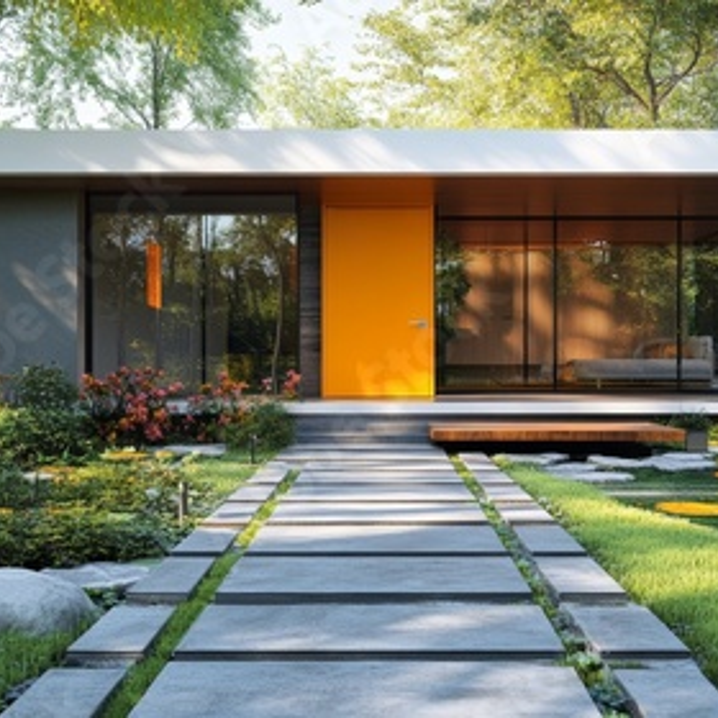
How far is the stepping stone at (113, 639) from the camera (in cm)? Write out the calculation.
Edges: (64, 660), (175, 607)
Real size ≈ 41.9 cm
Size in pixels = √((175 − 64)² + (660 − 607)²) = 123 px
Focal length ≈ 1110 px
Depth = focal length × real size ÷ size in pixels = 1110 × 41.9 ÷ 123 = 378.1 cm
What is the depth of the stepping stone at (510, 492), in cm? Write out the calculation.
Edges: (485, 493), (528, 493)
Real size ≈ 30.4 cm
Size in pixels = 528 − 485 = 43 px
Depth = focal length × real size ÷ size in pixels = 1110 × 30.4 ÷ 43 = 784.7 cm
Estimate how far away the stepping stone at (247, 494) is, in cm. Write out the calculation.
Edges: (226, 500), (275, 489)
Real size ≈ 35.4 cm
Size in pixels = √((275 − 226)² + (500 − 489)²) = 50 px
Depth = focal length × real size ÷ size in pixels = 1110 × 35.4 ÷ 50 = 785.9 cm
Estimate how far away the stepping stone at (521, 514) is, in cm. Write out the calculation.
Edges: (494, 503), (555, 520)
Real size ≈ 38.2 cm
Size in pixels = √((555 − 494)² + (520 − 503)²) = 63 px
Depth = focal length × real size ÷ size in pixels = 1110 × 38.2 ÷ 63 = 673.0 cm
